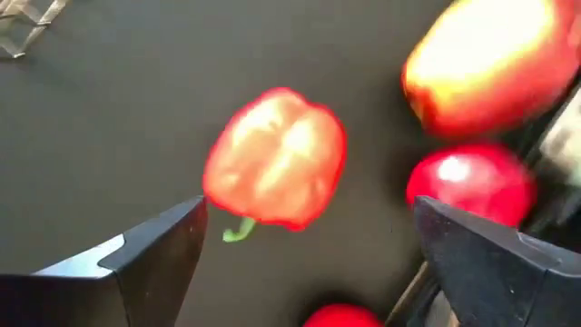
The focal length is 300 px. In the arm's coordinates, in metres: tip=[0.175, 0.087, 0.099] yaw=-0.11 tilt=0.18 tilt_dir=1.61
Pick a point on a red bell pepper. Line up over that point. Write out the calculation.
Red bell pepper: at (276, 168)
Where the gripper would land: (313, 184)
Offset right in the image ≈ -0.019 m
Offset up in the image ≈ 0.009 m
Image right, in the arm's axes = (cos(yaw), sin(yaw)) = (cos(-0.11), sin(-0.11)) = (0.994, -0.110)
Image up, in the arm's axes = (-sin(yaw), cos(yaw)) = (0.110, 0.994)
Move = offset right × image right + offset up × image up = -0.019 × (0.994, -0.110) + 0.009 × (0.110, 0.994) = (-0.018, 0.011) m
Target = tip + move = (0.175, 0.087) + (-0.018, 0.011) = (0.157, 0.098) m
Length of the move = √((-0.018)² + 0.011²) = 0.021 m
Lined up to begin with (within 0.02 m)? 0.021 ≥ 0.02, so no
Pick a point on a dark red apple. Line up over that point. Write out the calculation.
Dark red apple: at (467, 182)
Where the gripper would land: (313, 184)
Offset right in the image ≈ 0.100 m
Offset up in the image ≈ -0.006 m
Image right, in the arm's axes = (cos(yaw), sin(yaw)) = (cos(-0.11), sin(-0.11)) = (0.994, -0.110)
Image up, in the arm's axes = (-sin(yaw), cos(yaw)) = (0.110, 0.994)
Move = offset right × image right + offset up × image up = 0.100 × (0.994, -0.110) + (-0.006) × (0.110, 0.994) = (0.099, -0.017) m
Target = tip + move = (0.175, 0.087) + (0.099, -0.017) = (0.274, 0.070) m
Length of the move = √(0.099² + (-0.017)²) = 0.100 m
Lined up to begin with (within 0.02 m)? 0.100 ≥ 0.02, so no
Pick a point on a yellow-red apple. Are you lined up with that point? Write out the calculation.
Yellow-red apple: at (495, 63)
Where the gripper would land: (313, 184)
Offset right in the image ≈ 0.100 m
Offset up in the image ≈ 0.065 m
Image right, in the arm's axes = (cos(yaw), sin(yaw)) = (cos(-0.11), sin(-0.11)) = (0.994, -0.110)
Image up, in the arm's axes = (-sin(yaw), cos(yaw)) = (0.110, 0.994)
Move = offset right × image right + offset up × image up = 0.100 × (0.994, -0.110) + 0.065 × (0.110, 0.994) = (0.107, 0.054) m
Target = tip + move = (0.175, 0.087) + (0.107, 0.054) = (0.282, 0.141) m
Length of the move = √(0.107² + 0.054²) = 0.120 m
Lined up (within 0.02 m)? 0.120 ≥ 0.02, so no
